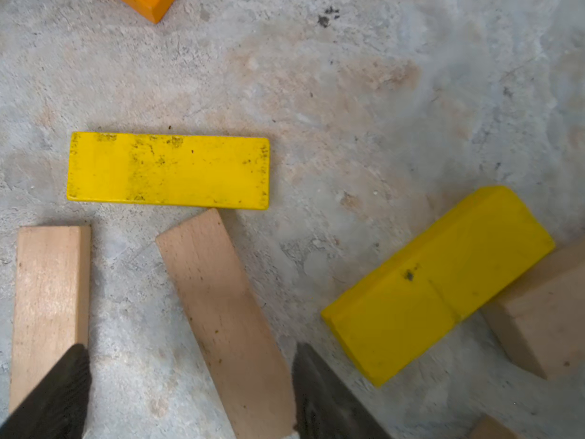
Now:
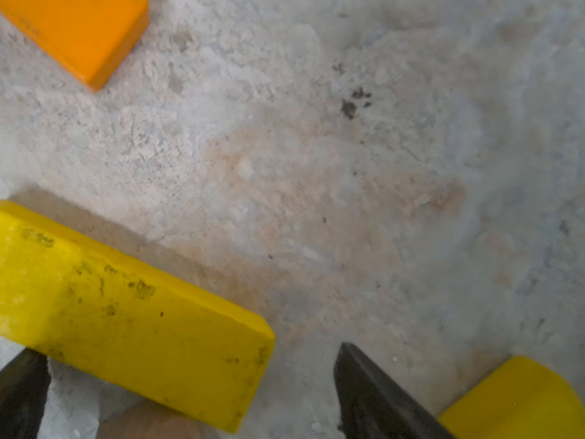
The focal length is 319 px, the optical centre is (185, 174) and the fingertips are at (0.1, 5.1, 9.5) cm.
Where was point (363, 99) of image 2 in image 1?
[333, 14]
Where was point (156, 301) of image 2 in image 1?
[186, 145]
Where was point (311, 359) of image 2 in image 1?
[309, 192]
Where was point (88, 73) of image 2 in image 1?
[152, 4]
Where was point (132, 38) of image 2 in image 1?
out of view
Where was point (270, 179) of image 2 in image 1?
[270, 69]
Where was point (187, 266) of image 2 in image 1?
[216, 129]
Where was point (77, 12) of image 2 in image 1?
out of view
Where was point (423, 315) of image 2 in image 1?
[395, 160]
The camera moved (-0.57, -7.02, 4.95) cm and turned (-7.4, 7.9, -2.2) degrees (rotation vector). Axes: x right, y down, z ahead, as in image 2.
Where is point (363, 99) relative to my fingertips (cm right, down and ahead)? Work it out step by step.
Match in image 1: (333, 14)
Lens distortion: small, but non-square pixels can throw off triangulation
Depth ≈ 11.2 cm
Right of the camera = (x - centre x) × depth / focal length = (363 - 185) × 11.2 / 319 = 6.2 cm
Down from the camera = (y - centre y) × depth / focal length = (99 - 174) × 11.2 / 319 = -2.6 cm
From the fingertips = (right, down, depth) - fingertips = (6.2, -2.6, 11.2) - (0.1, 5.1, 9.5) = (6.1, -7.7, 1.7) cm
If I closed now, would that point be between the fingertips? no
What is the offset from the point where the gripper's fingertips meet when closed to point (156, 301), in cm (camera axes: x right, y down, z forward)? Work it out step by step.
Match in image 1: (186, 145)
Lens distortion: small
Without the rotation = (186, 145) rotated by (7.4, -7.9, 2.2) degrees = (143, 101)
Shift in y = 101 - 301 = -200 px
Pixels from centre = 101 - 174 = -73 px
Depth = (focal length × move down - pixels from centre × move ahead) / shift = (319 × (-7.02) - (-73) × 4.95) / (-200) = (-2239.38 - (-361.35)) / (-200) = -1878.03 / (-200) = 9.4 cm
Right of the camera ≈ -0.9 cm
Down from the camera ≈ 3.5 cm
From the fingertips = (right, down, depth) - fingertips = (-0.9, 3.5, 9.4) - (0.1, 5.1, 9.5) = (-1.0, -1.6, -0.1) cm
If I closed now, would that point be between the fingertips? maybe
